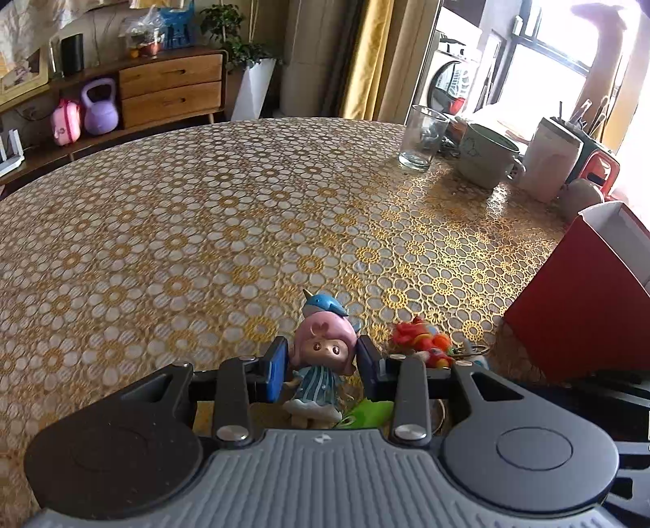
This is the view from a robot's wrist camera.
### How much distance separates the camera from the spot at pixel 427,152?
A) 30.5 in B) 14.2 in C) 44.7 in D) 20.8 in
B)

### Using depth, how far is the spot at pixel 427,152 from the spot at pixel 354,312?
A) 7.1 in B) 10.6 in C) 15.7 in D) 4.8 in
B)

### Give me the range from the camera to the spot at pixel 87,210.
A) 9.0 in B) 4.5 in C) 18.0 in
A)

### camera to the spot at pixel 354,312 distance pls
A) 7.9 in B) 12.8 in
A)

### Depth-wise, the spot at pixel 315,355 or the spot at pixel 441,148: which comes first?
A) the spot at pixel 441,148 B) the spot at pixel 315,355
B)

